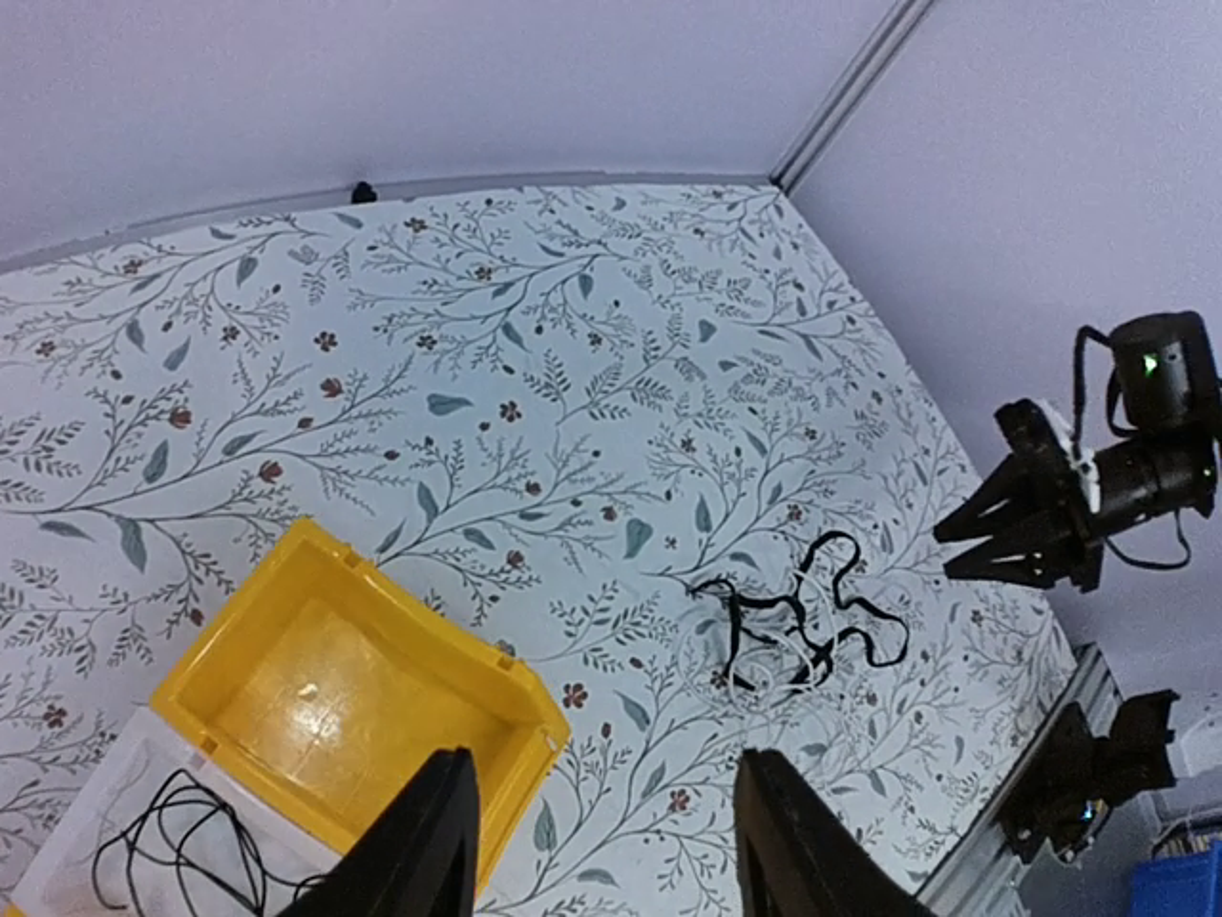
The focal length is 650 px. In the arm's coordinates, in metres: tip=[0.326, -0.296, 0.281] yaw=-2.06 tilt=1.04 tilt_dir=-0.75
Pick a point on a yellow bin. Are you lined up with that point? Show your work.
Yellow bin: at (319, 688)
Going straight down, the gripper lands at: (404, 783)
Error right in the picture ≈ -0.052 m
Error up in the picture ≈ 0.047 m
Picture right, in the arm's axes = (cos(yaw), sin(yaw)) = (cos(-2.06), sin(-2.06)) = (-0.470, -0.883)
Picture up, in the arm's axes = (-sin(yaw), cos(yaw)) = (0.883, -0.470)
Move = error right × picture right + error up × picture up = -0.052 × (-0.470, -0.883) + 0.047 × (0.883, -0.470) = (0.066, 0.024) m
Goal = tip + move = (0.326, -0.296) + (0.066, 0.024) = (0.392, -0.272) m
Distance to move = √(0.066² + 0.024²) = 0.070 m
Lined up (within 0.02 m)? 0.070 ≥ 0.02, so no
